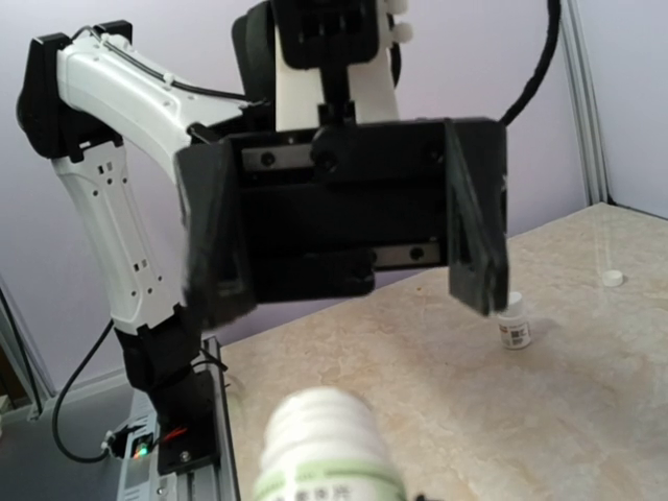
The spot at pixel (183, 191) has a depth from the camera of 17.0 centimeters.
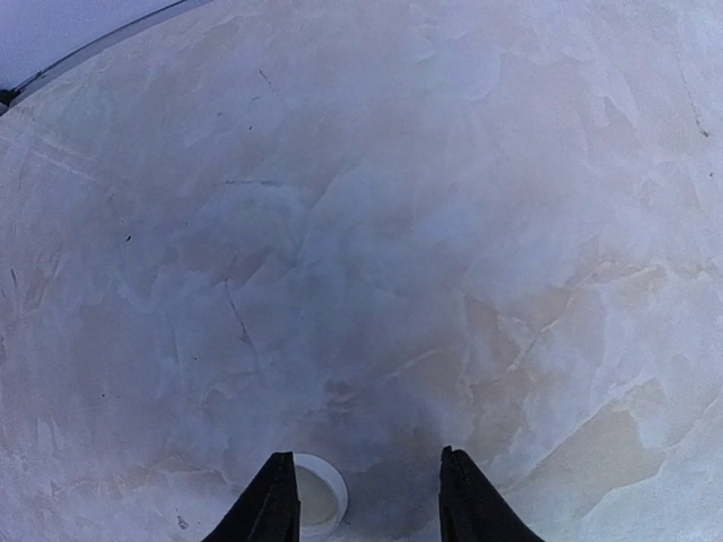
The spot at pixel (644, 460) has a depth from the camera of 8.7 centimeters.
